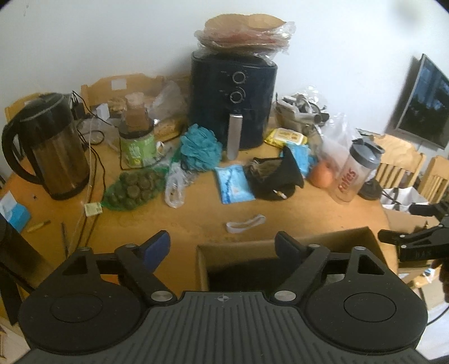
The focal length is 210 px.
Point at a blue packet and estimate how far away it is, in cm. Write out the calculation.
Position in the image: (234, 187)
Edges: (219, 187), (247, 181)
Apparent span = √((247 - 219)² + (187 - 181)²) = 29 px
True span ≈ 7.2 cm
Distance from the camera = focal length · true span / apparent span = 210 · 7.2 / 29 = 52.1 cm
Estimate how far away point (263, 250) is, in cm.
23.6
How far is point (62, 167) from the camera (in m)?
0.389
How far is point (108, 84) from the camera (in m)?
0.719
